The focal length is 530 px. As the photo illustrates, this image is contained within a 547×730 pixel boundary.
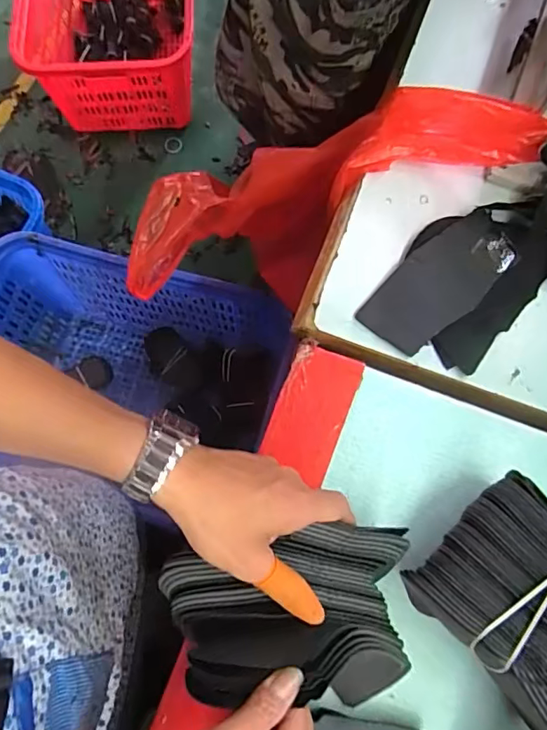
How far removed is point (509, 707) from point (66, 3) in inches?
70.78

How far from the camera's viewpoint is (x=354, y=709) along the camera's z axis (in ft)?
1.301

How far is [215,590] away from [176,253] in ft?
1.857

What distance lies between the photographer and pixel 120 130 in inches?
55.67

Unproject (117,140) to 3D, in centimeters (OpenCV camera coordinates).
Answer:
(-42.4, -60.9, 142.7)

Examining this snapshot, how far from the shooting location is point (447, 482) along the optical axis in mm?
441

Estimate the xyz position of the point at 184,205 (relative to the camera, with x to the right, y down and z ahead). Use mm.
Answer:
(-131, -233, 769)

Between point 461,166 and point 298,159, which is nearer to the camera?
point 461,166

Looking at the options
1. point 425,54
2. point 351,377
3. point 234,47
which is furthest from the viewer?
point 234,47

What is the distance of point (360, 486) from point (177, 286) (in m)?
0.668

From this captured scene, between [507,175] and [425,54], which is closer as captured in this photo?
[507,175]

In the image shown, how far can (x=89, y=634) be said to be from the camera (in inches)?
16.13

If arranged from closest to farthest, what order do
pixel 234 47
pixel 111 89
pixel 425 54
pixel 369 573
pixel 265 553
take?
1. pixel 265 553
2. pixel 369 573
3. pixel 425 54
4. pixel 234 47
5. pixel 111 89

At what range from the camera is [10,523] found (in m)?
0.352

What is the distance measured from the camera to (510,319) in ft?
1.563

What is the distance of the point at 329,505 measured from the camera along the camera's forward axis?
34.7 centimetres

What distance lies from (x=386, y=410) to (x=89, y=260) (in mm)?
783

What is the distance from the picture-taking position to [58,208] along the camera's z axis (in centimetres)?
138.8

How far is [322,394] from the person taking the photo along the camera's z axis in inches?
18.01

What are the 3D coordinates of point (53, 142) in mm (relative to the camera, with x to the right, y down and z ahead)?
(-603, -611, 1440)

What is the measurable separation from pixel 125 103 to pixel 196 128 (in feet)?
0.642

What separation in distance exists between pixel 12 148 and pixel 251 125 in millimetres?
873

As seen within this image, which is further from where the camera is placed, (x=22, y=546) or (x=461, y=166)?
(x=461, y=166)
